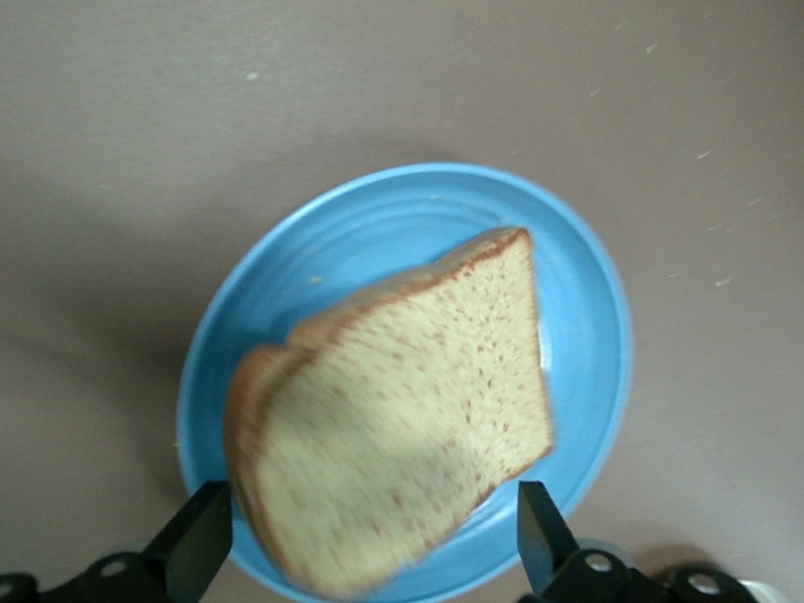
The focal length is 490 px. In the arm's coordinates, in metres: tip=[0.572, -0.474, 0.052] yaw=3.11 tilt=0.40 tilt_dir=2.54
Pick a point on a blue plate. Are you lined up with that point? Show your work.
Blue plate: pixel (386, 222)
Spot straight below the gripper: (366, 471)
Gap right in the picture: about 0.023 m
Gap up in the picture: about 0.083 m
Picture right, in the arm's axes = (cos(yaw), sin(yaw)) = (cos(3.11), sin(3.11)) = (-1.000, 0.032)
Picture up, in the arm's axes = (-sin(yaw), cos(yaw)) = (-0.032, -1.000)
Move = gap right * picture right + gap up * picture up = 0.023 * (-1.000, 0.032) + 0.083 * (-0.032, -1.000) = (-0.026, -0.082) m
Goal = tip + move = (0.572, -0.474) + (-0.026, -0.082) = (0.546, -0.556) m
Distance to move = sqrt((-0.026)^2 + (-0.082)^2) = 0.086 m
Lined up (within 0.02 m)? 0.086 >= 0.02, so no
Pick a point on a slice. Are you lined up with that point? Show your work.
Slice: pixel (372, 427)
Spot straight below the gripper: (366, 471)
Gap right in the picture: about 0.004 m
Gap up in the picture: about 0.015 m
Picture right, in the arm's axes = (cos(yaw), sin(yaw)) = (cos(3.11), sin(3.11)) = (-1.000, 0.032)
Picture up, in the arm's axes = (-sin(yaw), cos(yaw)) = (-0.032, -1.000)
Move = gap right * picture right + gap up * picture up = 0.004 * (-1.000, 0.032) + 0.015 * (-0.032, -1.000) = (-0.004, -0.015) m
Goal = tip + move = (0.572, -0.474) + (-0.004, -0.015) = (0.568, -0.489) m
Distance to move = sqrt((-0.004)^2 + (-0.015)^2) = 0.016 m
Lined up (within 0.02 m)? 0.016 < 0.02, so yes
